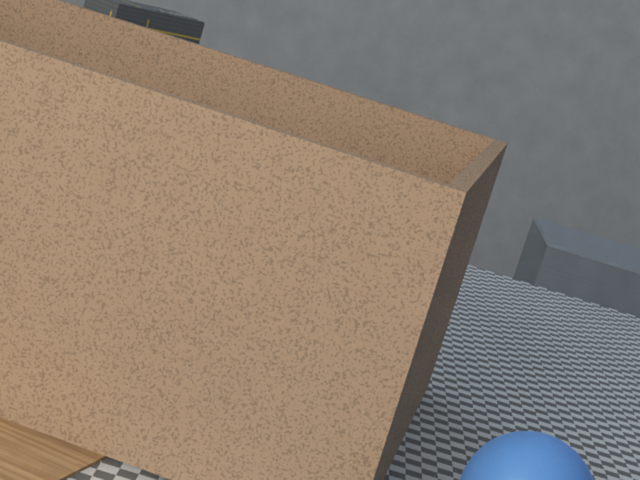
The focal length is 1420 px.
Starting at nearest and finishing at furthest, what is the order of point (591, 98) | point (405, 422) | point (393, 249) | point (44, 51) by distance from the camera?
point (393, 249) < point (405, 422) < point (44, 51) < point (591, 98)

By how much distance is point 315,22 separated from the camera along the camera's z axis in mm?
4426

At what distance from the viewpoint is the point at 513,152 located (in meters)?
4.735

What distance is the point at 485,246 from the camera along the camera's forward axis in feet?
15.755

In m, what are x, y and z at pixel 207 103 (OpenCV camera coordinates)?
(-0.074, -0.090, 0.929)

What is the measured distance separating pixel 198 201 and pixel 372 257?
0.082m

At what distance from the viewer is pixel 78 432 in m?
0.662

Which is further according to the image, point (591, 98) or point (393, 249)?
point (591, 98)

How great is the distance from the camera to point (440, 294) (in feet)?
2.252

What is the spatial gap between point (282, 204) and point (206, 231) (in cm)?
3.7

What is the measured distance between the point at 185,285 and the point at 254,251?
0.119 feet

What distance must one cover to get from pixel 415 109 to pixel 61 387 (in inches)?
157.10

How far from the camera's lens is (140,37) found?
3.054ft

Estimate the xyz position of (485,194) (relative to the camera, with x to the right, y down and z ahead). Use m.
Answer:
(0.096, -0.026, 0.823)

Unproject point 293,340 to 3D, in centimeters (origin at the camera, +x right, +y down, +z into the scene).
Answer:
(-1.2, 4.5, 63.6)

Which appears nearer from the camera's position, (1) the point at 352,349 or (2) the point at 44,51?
(1) the point at 352,349

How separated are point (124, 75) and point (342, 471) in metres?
0.391

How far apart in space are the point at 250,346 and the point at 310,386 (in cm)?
3.3

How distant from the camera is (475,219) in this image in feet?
2.628

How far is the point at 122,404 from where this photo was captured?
656 millimetres

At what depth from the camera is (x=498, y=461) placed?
2.157 ft

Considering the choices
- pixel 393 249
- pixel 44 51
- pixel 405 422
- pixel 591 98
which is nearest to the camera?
pixel 393 249
